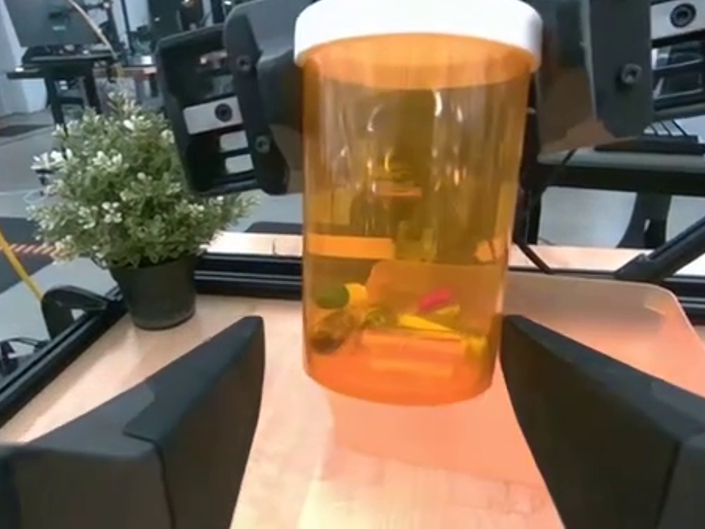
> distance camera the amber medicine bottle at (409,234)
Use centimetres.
8.3 cm
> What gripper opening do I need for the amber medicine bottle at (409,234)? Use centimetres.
3.6 cm
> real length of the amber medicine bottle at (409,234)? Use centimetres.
6.0 cm
